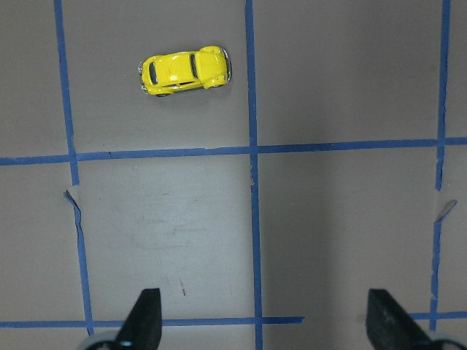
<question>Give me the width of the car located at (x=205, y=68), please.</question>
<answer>4.3cm</answer>
